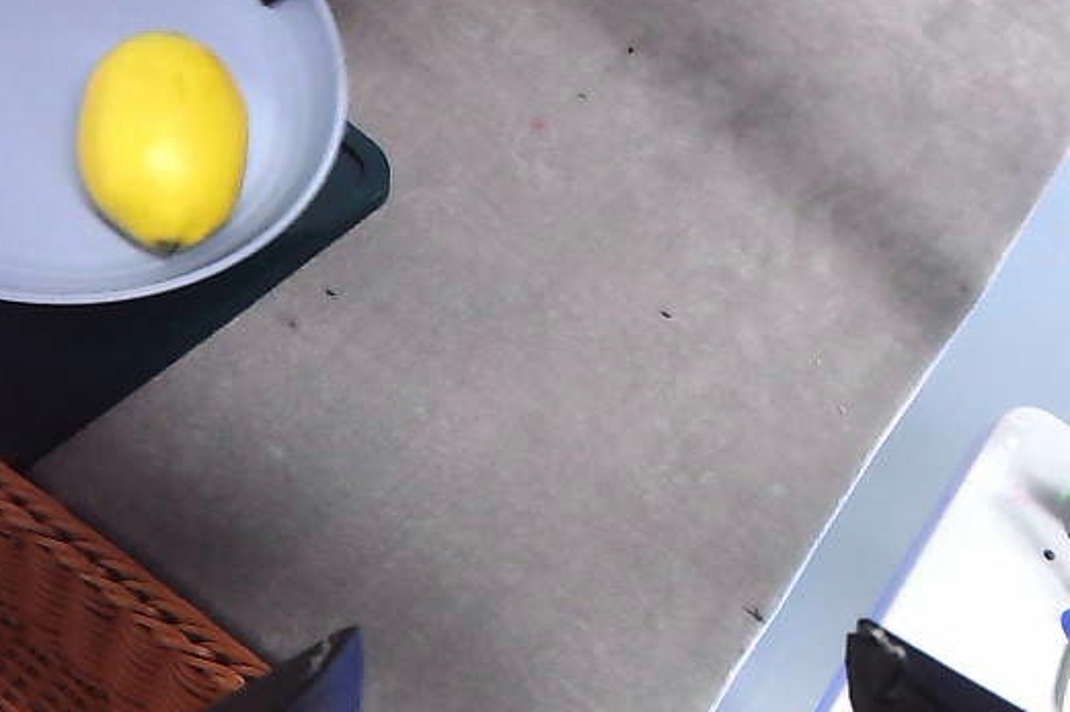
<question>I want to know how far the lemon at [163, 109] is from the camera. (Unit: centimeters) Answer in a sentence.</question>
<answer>From the viewpoint of this photo, the lemon at [163, 109] is 37.9 cm away.</answer>
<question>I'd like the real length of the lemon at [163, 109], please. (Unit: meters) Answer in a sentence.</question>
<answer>Lengthwise, the lemon at [163, 109] comes in at around 0.093 m.</answer>
